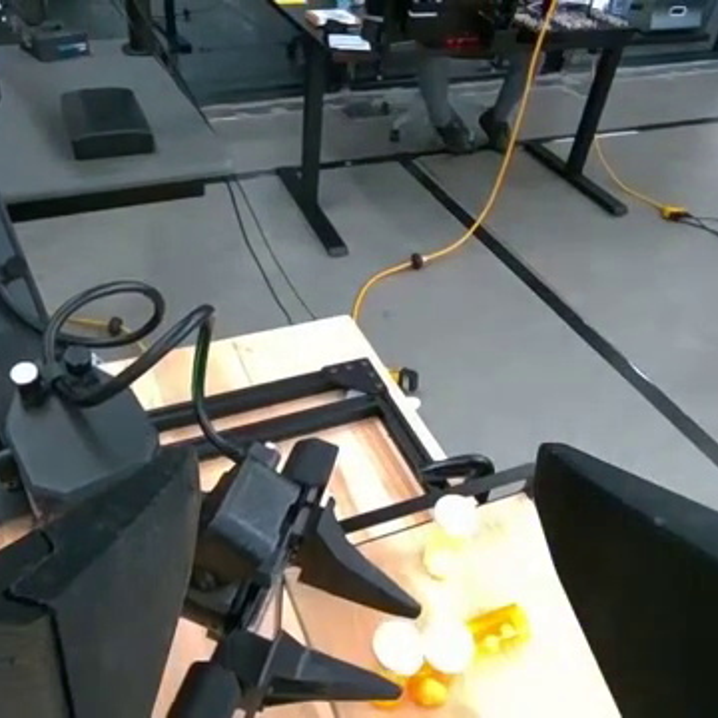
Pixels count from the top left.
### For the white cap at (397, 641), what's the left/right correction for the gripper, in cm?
right by 3.2 cm

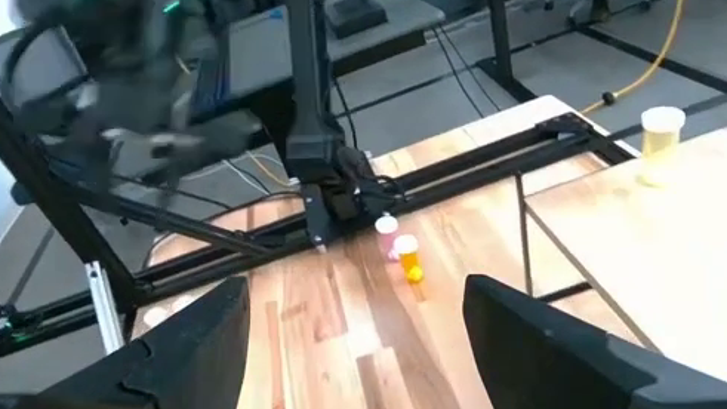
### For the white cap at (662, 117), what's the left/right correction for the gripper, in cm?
right by 25.7 cm

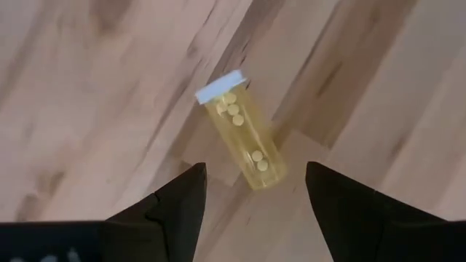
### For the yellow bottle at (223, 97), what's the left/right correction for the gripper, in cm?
left by 1.9 cm

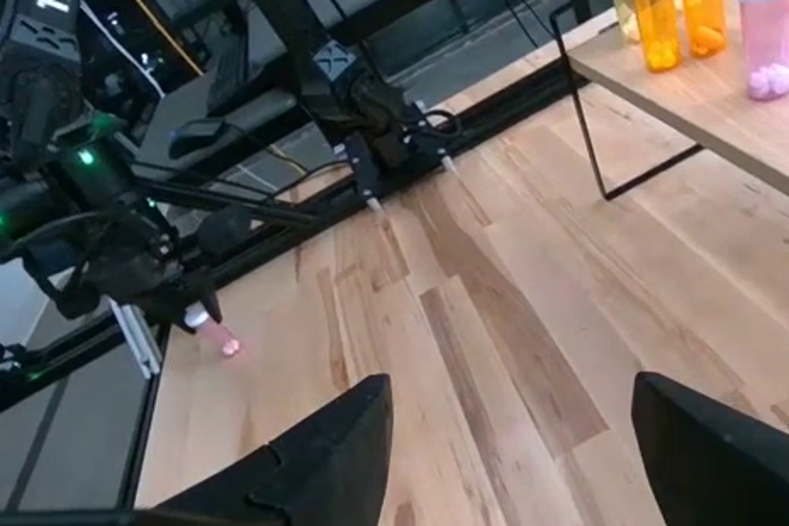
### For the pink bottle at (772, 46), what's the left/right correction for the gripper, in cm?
right by 14.3 cm

